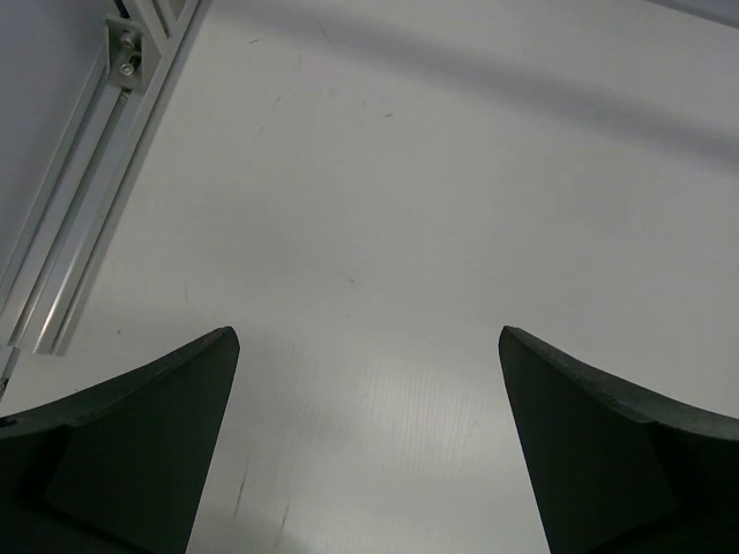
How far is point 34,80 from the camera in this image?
1.243 feet

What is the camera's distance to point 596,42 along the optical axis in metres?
0.538

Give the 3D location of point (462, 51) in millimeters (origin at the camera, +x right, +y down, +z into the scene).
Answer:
(102, -263, 508)

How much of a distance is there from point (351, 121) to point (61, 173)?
0.271 metres

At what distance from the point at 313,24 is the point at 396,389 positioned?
395mm

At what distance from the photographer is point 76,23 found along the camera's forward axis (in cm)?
40.5

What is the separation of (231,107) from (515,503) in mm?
466

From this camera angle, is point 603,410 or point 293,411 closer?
point 603,410

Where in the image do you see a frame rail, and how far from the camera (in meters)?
(81, 231), 0.376 meters

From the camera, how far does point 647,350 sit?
45.6cm

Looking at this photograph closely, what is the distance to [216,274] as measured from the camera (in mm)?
416

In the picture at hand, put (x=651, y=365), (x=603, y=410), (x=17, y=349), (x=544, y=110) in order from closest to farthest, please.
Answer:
(x=603, y=410)
(x=17, y=349)
(x=651, y=365)
(x=544, y=110)

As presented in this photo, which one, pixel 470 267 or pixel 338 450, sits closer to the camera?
pixel 338 450

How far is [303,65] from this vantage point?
1.562 feet

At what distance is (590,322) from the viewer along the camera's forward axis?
454mm

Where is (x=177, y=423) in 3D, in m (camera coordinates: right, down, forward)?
(-0.046, 0.033, 0.106)

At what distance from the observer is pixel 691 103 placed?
0.537m

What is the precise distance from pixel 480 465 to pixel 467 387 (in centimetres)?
7.0
